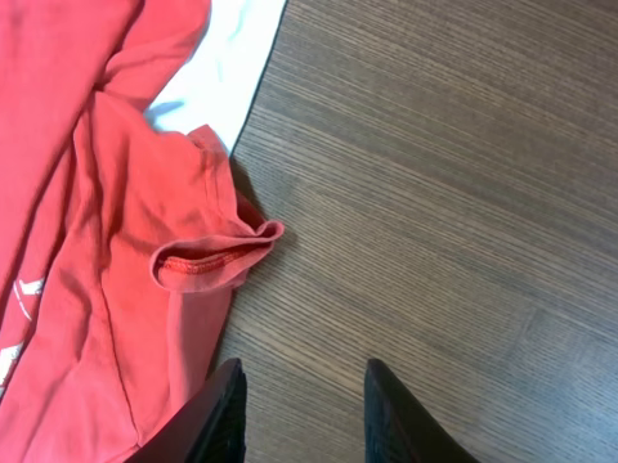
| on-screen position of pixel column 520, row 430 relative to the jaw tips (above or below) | Below |
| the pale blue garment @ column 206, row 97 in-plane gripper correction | Left: 0.06m and up: 0.04m |
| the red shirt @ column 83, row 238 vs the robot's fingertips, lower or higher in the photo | Higher |
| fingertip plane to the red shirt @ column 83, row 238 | 0.12m |
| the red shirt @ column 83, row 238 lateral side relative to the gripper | Left |
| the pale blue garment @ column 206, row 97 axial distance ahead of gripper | 0.19m |
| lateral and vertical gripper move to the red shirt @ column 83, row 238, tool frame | Left: 0.12m and down: 0.03m |
